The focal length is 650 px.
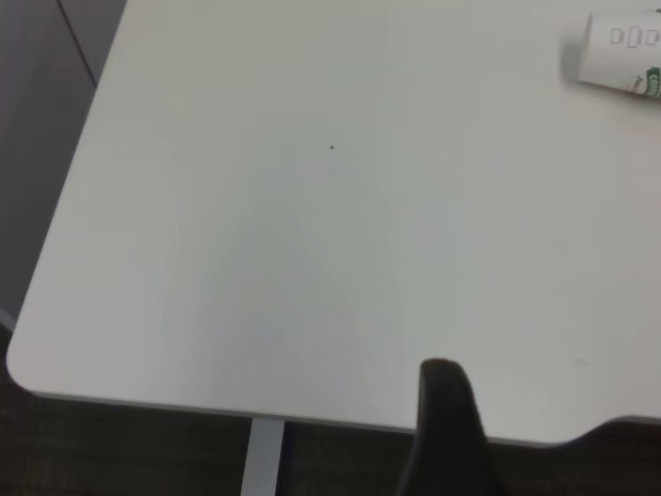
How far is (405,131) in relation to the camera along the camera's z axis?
57.3 cm

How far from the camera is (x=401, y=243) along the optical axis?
524 millimetres

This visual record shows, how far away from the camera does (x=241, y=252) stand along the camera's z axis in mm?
519

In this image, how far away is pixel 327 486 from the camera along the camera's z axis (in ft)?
4.262

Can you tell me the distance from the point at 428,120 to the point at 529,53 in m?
0.125

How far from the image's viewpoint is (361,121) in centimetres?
57.8

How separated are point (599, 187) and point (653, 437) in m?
0.994

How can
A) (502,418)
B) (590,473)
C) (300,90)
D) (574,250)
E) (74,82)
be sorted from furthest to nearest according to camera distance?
1. (590,473)
2. (74,82)
3. (300,90)
4. (574,250)
5. (502,418)

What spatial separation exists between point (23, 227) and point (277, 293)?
1.952 ft

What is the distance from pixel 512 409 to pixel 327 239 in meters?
0.189

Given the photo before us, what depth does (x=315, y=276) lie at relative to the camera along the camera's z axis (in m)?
0.510

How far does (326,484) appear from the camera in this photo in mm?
1300

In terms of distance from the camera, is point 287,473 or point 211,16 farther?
point 287,473

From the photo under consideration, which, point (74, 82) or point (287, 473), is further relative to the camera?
point (287, 473)

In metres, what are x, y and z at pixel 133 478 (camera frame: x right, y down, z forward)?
(-0.386, 0.454, 1.291)

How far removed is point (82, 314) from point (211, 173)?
0.502 feet

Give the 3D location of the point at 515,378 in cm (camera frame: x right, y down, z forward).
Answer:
(13.4, 9.5, 47.5)

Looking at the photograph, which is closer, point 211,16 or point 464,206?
point 464,206

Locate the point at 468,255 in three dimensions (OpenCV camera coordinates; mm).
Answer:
(110, 6, 520)

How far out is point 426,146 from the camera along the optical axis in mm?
567

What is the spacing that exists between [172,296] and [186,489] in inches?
35.85

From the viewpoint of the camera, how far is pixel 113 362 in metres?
0.477

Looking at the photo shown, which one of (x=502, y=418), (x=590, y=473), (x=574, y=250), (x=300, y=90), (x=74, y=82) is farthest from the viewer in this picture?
(x=590, y=473)
